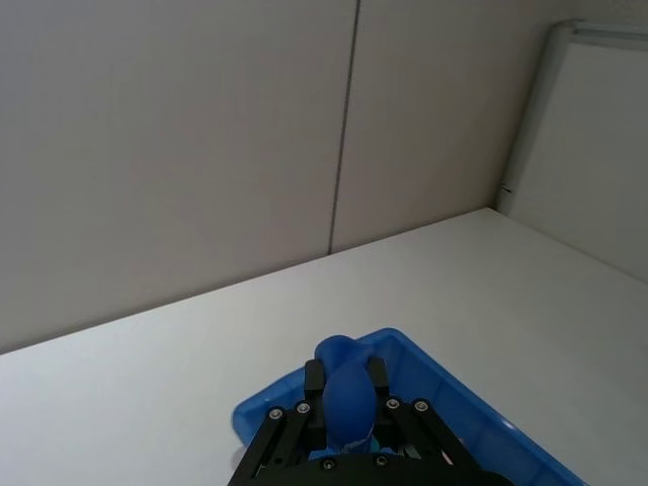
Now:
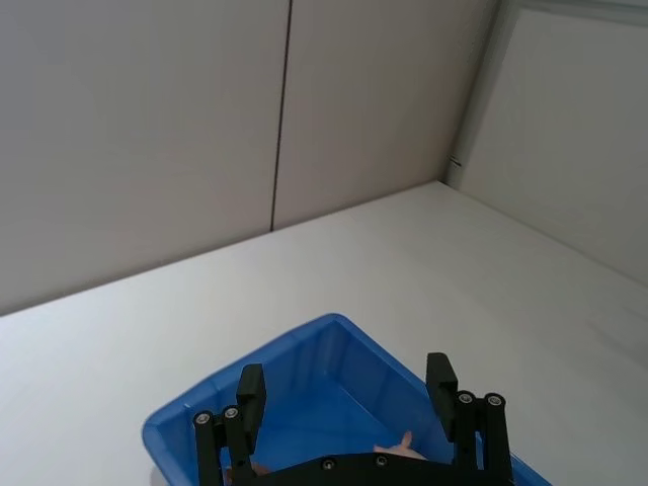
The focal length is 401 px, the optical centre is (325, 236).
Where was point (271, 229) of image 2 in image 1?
[330, 251]
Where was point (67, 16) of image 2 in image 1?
[178, 79]
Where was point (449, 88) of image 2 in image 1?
[500, 118]
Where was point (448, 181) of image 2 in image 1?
[498, 208]
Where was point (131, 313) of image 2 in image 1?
[212, 322]
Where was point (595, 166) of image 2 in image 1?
out of view
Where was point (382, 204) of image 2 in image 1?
[435, 228]
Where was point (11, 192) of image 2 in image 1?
[126, 218]
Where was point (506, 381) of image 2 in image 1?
[557, 401]
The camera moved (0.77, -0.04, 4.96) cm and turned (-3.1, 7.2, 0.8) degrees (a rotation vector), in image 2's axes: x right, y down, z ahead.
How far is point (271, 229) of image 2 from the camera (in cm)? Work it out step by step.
Match in image 1: (330, 251)
Lens distortion: small
Without the rotation = (330, 251) rotated by (3.1, -7.2, -0.8) degrees = (279, 230)
Parallax in x = 279 - 271 = 8 px, too small to triangulate
Depth ≈ 57.4 cm
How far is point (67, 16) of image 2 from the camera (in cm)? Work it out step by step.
Match in image 1: (178, 79)
Lens distortion: small
Without the rotation = (178, 79) rotated by (3.1, -7.2, -0.8) degrees = (111, 46)
Parallax in x = 111 - 67 = 44 px
Pixels from centre = 111 - 325 = -214 px
Depth = (focal length × move right - pixels from centre × move ahead) / parallax = (401 × 0.77 - (-214) × 4.96) / 44 = (308.77 - (-1061.44)) / 44 = 1370.21 / 44 = 31.1 cm
